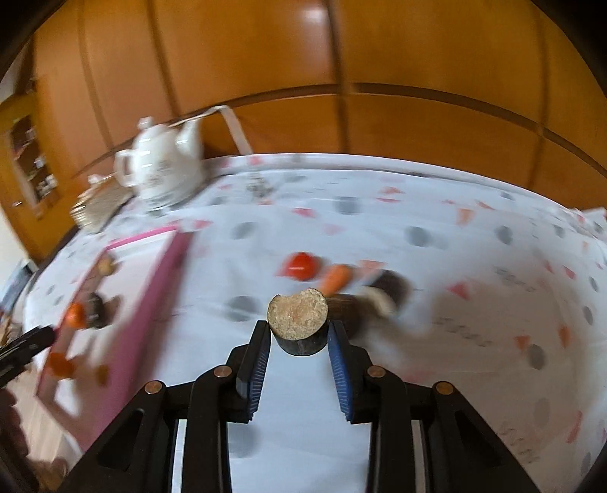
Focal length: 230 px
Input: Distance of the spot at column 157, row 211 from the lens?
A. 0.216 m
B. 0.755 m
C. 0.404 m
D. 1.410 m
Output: C
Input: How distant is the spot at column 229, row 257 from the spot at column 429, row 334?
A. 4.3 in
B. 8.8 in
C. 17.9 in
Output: B
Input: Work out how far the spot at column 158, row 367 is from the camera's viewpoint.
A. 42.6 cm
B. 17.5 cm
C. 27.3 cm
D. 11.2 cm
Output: B
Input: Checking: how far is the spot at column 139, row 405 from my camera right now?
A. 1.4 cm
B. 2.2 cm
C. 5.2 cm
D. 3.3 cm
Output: C
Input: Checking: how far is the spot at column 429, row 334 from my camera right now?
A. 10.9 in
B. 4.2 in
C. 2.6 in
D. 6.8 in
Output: D
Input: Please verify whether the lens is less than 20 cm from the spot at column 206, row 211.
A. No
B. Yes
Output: A
